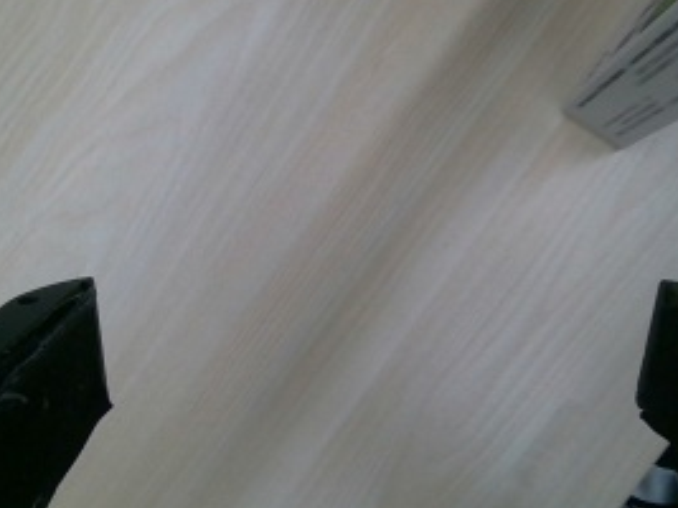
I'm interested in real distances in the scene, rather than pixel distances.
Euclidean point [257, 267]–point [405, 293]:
6 cm
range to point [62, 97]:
23 cm
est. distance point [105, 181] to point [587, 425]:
22 cm
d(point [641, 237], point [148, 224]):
20 cm
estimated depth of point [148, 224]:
22 cm
